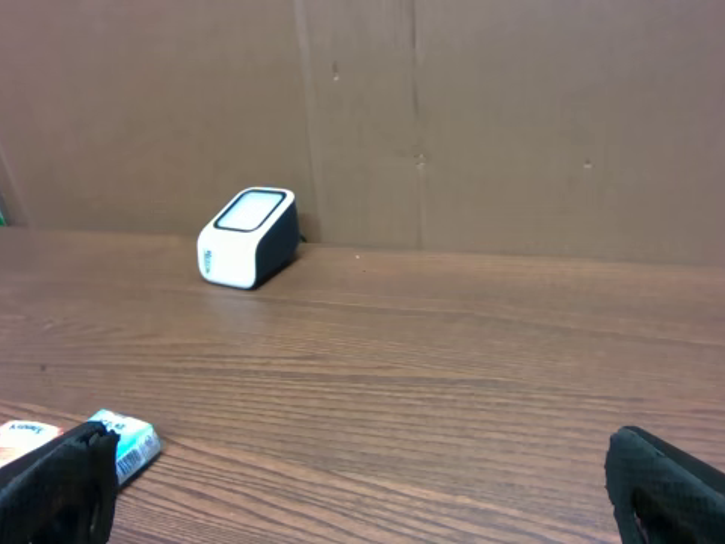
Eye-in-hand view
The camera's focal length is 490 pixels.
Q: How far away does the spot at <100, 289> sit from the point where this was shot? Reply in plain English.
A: About 62.0cm from the camera.
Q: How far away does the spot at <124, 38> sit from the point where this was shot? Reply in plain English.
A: About 69.8cm from the camera.
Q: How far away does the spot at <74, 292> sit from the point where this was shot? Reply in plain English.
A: About 62.2cm from the camera.
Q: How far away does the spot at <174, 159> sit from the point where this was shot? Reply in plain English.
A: About 75.0cm from the camera.
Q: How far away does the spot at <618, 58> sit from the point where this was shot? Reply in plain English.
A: About 49.2cm from the camera.
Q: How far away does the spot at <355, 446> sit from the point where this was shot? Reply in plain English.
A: About 34.5cm from the camera.
